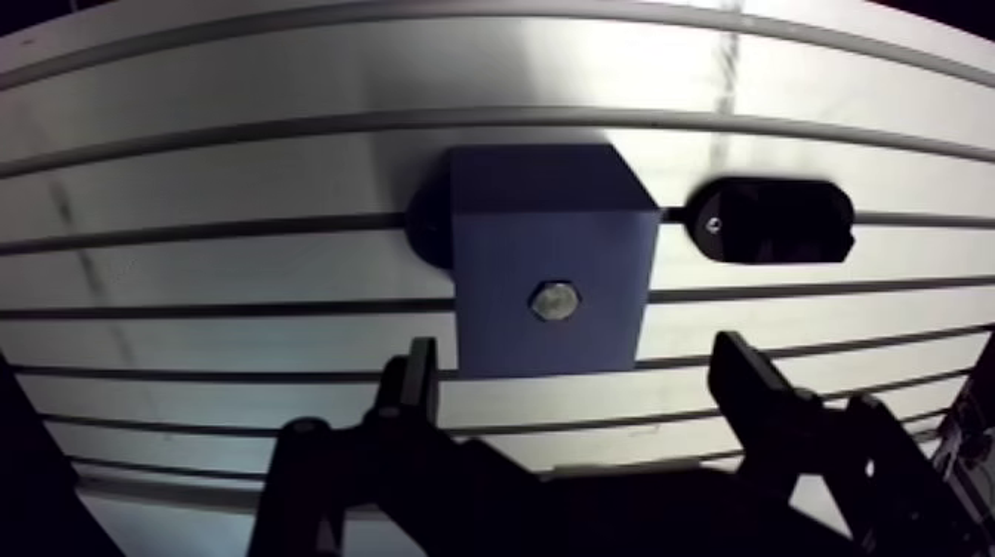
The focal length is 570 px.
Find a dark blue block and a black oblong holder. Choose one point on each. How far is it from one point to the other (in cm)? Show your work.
Dark blue block: pixel (554, 208), depth: about 19.5 cm
Black oblong holder: pixel (761, 221), depth: about 24.7 cm
Gap in the image plane: about 11.0 cm
Depth gap = 24.7 - 19.5 = 5.2 cm
Distance = sqrt(gap in the image plane^2 + depth gap^2) = sqrt(11.0^2 + 5.2^2) = 12.2 cm
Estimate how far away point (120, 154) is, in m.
0.242
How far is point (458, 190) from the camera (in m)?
0.209
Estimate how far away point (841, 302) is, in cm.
31.1
